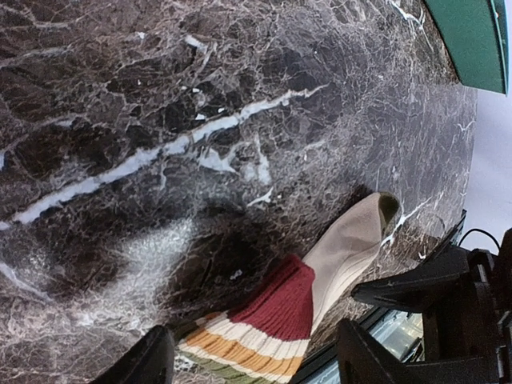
> L/R offset to the sock @ (x=282, y=318) from the tips? Reply in plain English.
I need to move sideways to line up with the sock @ (x=282, y=318), and the move is 1.5 centimetres right.
> In the direction the gripper is pointing, how far off is the sock @ (x=282, y=318)? Reply in plain English.
The approach depth from the fingertips to the sock @ (x=282, y=318) is about 3.0 centimetres.
